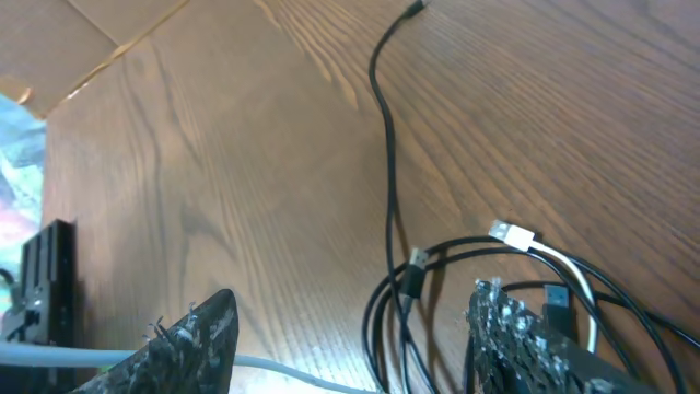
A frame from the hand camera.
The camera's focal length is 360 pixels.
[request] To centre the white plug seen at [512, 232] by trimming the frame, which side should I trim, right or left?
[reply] Left.
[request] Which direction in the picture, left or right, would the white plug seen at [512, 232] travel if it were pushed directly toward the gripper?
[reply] Left.
